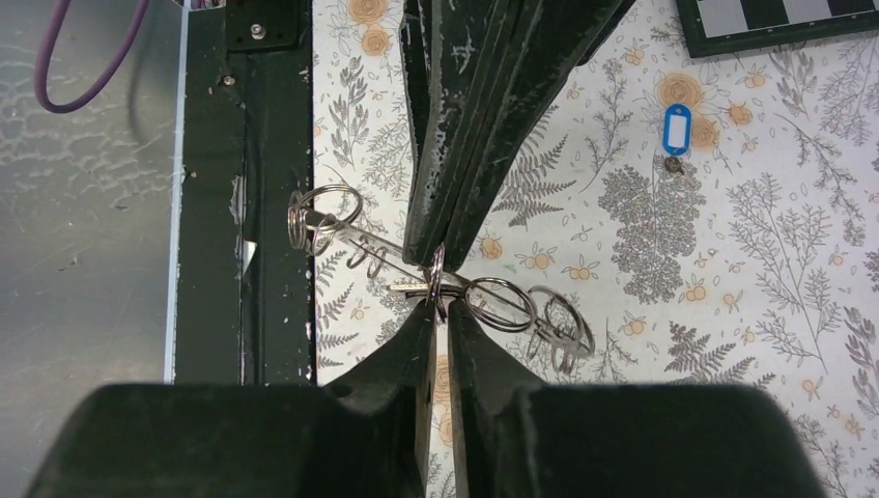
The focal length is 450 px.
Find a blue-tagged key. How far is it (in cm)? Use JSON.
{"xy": [679, 116], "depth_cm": 39.4}
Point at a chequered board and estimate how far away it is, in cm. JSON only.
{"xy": [728, 25], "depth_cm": 38.7}
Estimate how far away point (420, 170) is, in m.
0.108
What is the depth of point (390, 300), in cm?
38.5
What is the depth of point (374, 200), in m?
0.400
